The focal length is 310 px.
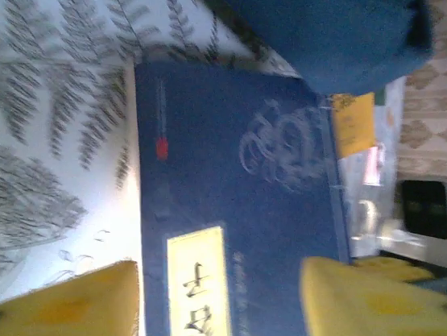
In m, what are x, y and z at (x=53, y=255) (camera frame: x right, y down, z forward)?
(-0.064, 0.033, 0.116)

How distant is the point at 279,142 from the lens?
0.17m

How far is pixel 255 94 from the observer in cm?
16.5

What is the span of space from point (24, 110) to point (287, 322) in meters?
0.16

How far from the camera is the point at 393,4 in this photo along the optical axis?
141 millimetres

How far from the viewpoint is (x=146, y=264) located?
13.4cm

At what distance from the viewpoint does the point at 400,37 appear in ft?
0.51

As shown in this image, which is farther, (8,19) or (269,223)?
(269,223)

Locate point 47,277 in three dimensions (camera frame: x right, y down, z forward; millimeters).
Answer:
(-65, 40, 114)

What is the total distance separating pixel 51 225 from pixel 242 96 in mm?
104

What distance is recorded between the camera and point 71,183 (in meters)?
0.12

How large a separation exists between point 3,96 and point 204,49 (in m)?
0.10

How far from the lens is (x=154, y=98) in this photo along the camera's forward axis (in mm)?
131

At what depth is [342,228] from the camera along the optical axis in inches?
7.57

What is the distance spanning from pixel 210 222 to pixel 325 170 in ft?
0.27

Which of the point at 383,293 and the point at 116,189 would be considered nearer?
the point at 383,293

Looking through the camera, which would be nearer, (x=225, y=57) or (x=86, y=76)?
(x=86, y=76)
